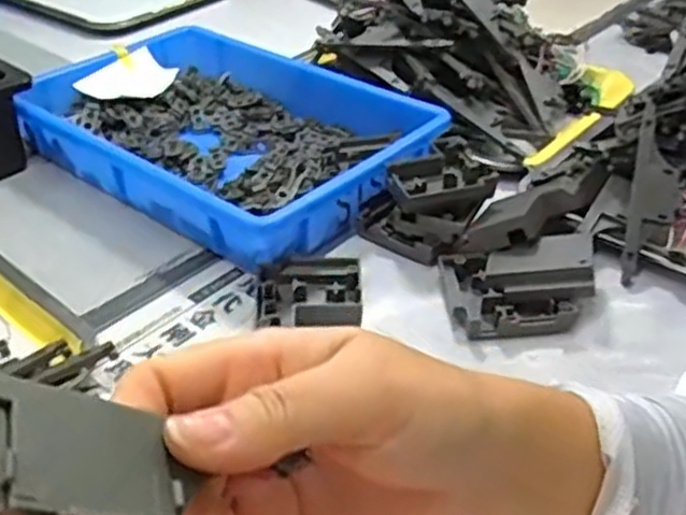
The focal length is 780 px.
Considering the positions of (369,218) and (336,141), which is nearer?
(369,218)

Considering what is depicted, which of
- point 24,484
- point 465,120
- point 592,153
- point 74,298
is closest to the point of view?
point 24,484

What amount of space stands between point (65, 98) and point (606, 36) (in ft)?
2.247

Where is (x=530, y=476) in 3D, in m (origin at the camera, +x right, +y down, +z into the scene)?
(0.064, 0.075, 0.268)

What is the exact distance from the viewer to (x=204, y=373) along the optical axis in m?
0.216

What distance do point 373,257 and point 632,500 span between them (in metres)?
0.373

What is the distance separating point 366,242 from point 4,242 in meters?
0.288

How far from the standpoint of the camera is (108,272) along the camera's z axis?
59.7cm

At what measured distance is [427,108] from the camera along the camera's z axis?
0.702m

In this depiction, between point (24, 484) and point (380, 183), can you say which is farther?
point (380, 183)

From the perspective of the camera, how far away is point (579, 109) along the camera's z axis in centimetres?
80.9

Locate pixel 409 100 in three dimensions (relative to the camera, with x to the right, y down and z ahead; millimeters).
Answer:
(61, -145, 716)

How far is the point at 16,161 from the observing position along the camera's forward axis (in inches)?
28.61

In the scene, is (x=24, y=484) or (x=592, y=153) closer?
(x=24, y=484)

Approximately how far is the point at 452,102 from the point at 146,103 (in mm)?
317

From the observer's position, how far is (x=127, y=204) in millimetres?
686

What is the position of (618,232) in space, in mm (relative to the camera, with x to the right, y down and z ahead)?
(218, -20, 615)

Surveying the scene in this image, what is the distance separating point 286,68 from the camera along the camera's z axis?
804mm

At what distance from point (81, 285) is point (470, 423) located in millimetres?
417

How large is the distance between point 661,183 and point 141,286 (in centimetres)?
40.3

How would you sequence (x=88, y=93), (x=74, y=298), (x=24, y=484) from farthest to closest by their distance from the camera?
(x=88, y=93) → (x=74, y=298) → (x=24, y=484)

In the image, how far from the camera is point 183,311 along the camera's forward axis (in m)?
0.570

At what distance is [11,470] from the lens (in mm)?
155
